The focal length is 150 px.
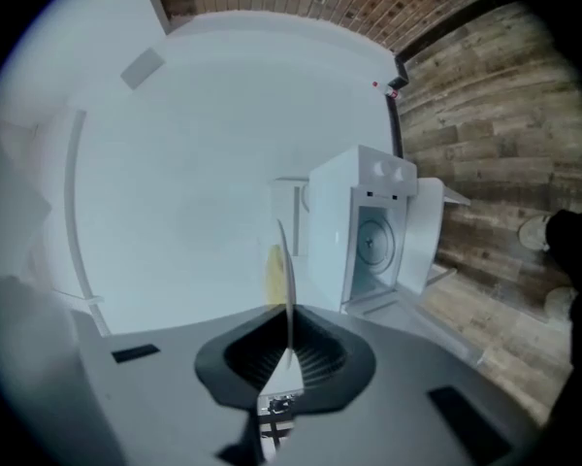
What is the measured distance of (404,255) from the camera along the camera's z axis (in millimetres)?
419

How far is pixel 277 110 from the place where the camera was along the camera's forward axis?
1.752 feet

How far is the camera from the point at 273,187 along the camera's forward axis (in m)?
0.585

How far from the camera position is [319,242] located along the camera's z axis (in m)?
0.512

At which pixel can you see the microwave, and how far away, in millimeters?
(364, 227), 553 millimeters

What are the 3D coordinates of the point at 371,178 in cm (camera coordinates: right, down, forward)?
(18.4, -12.6, 30.0)

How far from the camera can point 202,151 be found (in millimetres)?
504

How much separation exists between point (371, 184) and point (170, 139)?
0.780m

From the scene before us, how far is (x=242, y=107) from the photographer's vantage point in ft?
1.638

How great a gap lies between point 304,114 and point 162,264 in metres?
0.955

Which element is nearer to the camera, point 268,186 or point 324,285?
point 324,285

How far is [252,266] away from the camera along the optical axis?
0.646 meters

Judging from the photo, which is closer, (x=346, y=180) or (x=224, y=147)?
(x=346, y=180)

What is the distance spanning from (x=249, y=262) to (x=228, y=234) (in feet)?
0.513

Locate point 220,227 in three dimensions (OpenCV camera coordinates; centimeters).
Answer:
(-29.6, -2.2, 58.2)

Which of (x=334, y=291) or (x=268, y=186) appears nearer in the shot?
(x=334, y=291)

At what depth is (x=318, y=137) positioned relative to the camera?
59.7 cm

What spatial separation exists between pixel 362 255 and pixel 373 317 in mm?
285
